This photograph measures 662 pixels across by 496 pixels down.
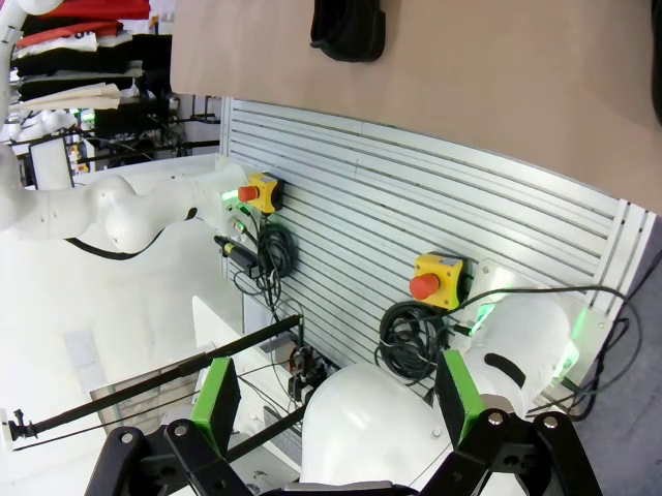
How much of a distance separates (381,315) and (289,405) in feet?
1.312

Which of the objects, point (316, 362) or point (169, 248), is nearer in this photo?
point (316, 362)

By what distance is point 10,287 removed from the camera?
1270 mm

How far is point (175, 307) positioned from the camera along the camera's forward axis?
2048mm

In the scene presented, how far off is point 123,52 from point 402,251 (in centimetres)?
185.5

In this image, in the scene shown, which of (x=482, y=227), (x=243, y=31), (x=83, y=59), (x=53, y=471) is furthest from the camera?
(x=53, y=471)

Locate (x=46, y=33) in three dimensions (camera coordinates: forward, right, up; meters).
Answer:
(1.173, -1.349, 1.048)

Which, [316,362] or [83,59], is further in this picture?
[83,59]

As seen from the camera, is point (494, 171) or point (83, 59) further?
point (83, 59)

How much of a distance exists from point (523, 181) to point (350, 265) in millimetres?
418

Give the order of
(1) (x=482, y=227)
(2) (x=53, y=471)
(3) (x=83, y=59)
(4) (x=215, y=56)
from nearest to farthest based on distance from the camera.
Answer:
(1) (x=482, y=227) < (4) (x=215, y=56) < (3) (x=83, y=59) < (2) (x=53, y=471)

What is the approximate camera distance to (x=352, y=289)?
2.720 feet

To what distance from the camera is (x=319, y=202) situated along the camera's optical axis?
831mm

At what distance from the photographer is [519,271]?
546mm

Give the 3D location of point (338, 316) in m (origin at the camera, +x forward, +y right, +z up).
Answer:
(0.886, 0.018, -0.147)

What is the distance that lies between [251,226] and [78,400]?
5.618ft

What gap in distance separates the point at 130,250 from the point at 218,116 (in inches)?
75.88

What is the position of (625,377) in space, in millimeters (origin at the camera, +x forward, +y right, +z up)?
(1038, 1091, -456)

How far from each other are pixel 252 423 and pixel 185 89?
3.422ft

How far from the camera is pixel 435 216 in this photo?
633mm

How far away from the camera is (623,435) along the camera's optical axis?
104.7cm

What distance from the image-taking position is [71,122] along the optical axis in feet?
7.214

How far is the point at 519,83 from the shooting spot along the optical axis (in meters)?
0.354
